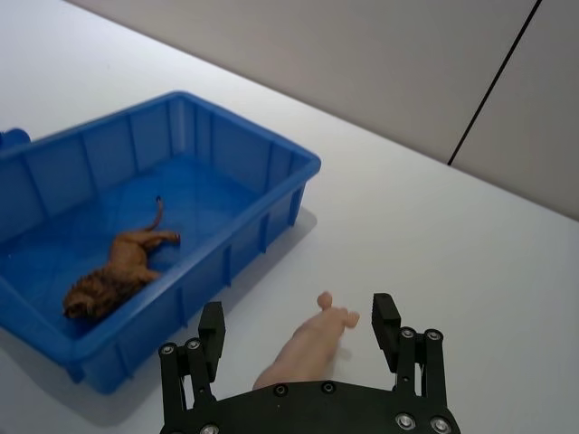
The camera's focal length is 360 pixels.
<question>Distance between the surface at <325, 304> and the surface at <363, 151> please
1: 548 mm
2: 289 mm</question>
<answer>2: 289 mm</answer>
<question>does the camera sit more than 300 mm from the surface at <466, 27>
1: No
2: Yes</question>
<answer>2: Yes</answer>
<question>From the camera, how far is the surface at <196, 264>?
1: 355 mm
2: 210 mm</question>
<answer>2: 210 mm</answer>
